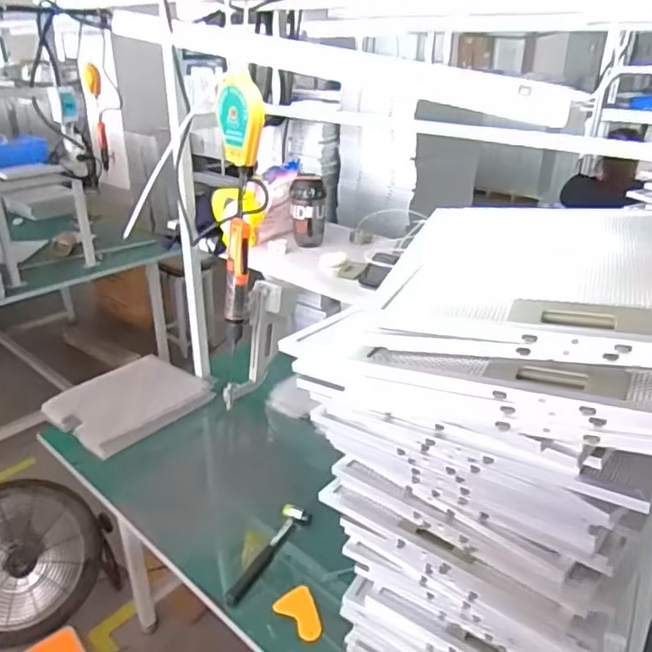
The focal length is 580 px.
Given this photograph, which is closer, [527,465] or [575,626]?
[527,465]

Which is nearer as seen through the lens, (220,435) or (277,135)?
(277,135)

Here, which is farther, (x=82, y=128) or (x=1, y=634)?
(x=82, y=128)

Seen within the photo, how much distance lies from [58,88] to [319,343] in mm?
1863

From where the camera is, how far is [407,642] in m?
0.696

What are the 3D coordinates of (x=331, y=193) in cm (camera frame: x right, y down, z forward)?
(1.6, -37.4, 163.7)

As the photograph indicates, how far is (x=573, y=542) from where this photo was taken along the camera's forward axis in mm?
480

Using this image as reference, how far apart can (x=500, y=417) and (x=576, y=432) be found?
0.045 meters

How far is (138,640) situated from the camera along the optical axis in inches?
68.13

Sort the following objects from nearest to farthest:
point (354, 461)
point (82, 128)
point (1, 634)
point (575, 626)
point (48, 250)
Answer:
point (575, 626) < point (354, 461) < point (1, 634) < point (82, 128) < point (48, 250)

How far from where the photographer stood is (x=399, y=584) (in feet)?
2.182

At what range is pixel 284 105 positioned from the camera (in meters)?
1.468

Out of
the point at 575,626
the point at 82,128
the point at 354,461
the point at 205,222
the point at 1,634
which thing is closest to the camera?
the point at 575,626

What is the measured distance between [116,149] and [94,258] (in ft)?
1.581

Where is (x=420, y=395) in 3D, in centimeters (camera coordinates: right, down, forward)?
(8.2, 6.0, 49.9)

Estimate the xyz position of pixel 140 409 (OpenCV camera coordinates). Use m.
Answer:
(-0.477, 0.214, 1.488)

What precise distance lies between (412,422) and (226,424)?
1.477 meters

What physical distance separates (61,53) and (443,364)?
209.8 centimetres

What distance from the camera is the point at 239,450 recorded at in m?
1.944

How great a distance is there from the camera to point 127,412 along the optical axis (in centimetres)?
148.0

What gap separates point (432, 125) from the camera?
140.8cm

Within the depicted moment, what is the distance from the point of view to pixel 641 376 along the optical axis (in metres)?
0.366
